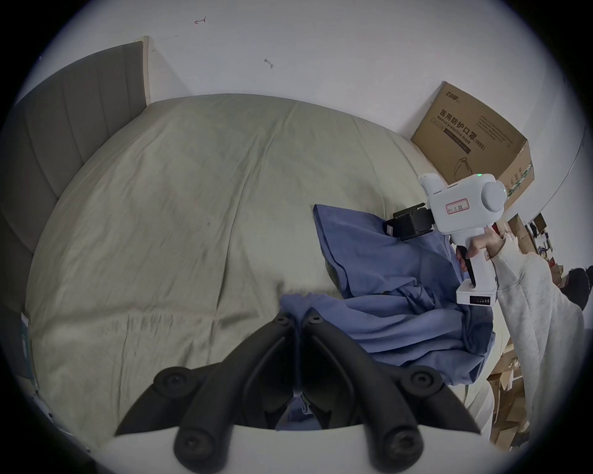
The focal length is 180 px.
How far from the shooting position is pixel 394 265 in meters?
0.227

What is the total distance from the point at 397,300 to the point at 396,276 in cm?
3.5

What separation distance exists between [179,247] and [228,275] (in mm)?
76

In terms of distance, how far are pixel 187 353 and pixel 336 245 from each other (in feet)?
0.754

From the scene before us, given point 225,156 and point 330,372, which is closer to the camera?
point 330,372

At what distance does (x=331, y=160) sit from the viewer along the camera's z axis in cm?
38.2

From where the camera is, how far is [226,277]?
19.0 cm

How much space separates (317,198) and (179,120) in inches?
19.15

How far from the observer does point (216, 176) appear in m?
0.270

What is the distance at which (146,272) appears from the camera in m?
0.162

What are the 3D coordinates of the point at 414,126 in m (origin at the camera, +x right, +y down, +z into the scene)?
(0.731, -0.690, 0.786)

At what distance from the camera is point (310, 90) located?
634 millimetres

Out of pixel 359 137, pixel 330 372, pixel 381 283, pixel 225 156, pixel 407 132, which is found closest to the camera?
pixel 330 372

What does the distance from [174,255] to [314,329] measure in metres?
0.195

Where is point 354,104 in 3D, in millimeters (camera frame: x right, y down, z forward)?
(295, -680, 697)

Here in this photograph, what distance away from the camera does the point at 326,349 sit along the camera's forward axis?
0.213ft

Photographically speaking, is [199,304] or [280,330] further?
[199,304]

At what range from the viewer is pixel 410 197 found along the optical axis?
0.393 meters

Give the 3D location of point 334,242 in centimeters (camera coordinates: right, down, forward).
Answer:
(5.2, 0.6, 24.4)

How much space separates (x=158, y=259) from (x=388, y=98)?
3.656 ft

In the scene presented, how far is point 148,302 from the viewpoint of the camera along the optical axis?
14.6 cm

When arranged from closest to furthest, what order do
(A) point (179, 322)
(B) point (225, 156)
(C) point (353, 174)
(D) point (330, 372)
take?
(D) point (330, 372)
(A) point (179, 322)
(B) point (225, 156)
(C) point (353, 174)

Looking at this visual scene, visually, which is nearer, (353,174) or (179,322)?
(179,322)
